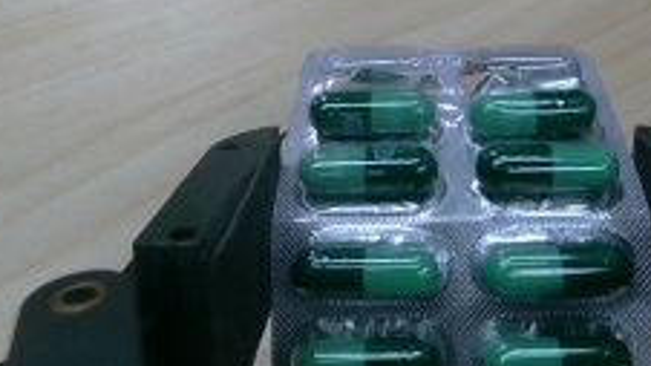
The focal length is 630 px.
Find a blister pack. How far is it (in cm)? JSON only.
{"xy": [462, 347], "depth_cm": 8.0}
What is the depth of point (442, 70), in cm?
10.4
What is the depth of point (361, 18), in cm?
19.2
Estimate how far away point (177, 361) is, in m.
0.069
